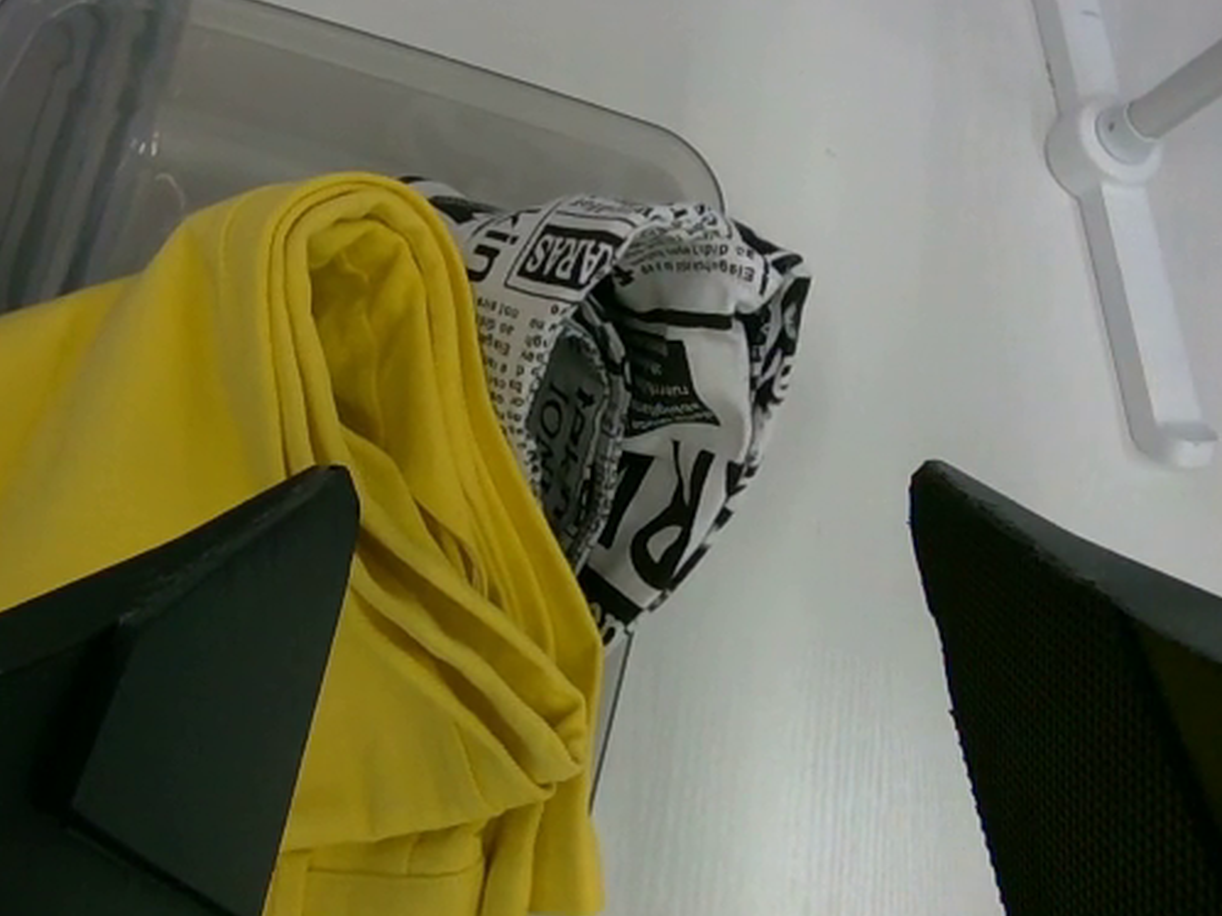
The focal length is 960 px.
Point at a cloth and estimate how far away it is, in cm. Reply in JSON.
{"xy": [640, 324], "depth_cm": 32.1}
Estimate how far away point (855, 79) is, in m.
0.548
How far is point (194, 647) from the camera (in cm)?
9.8
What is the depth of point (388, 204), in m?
0.283
